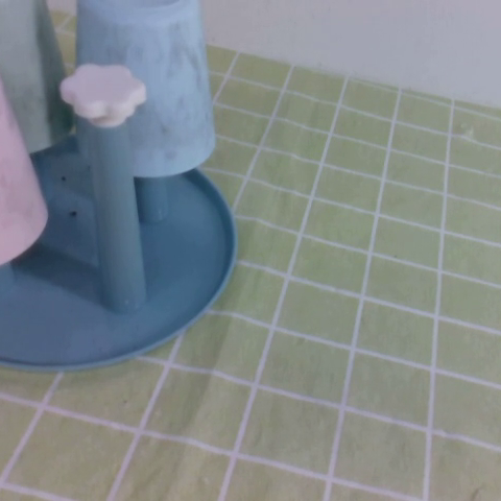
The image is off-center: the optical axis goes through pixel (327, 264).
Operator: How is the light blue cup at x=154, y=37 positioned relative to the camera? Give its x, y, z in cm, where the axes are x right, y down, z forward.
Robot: (-8.1, -10.6, 29.7)
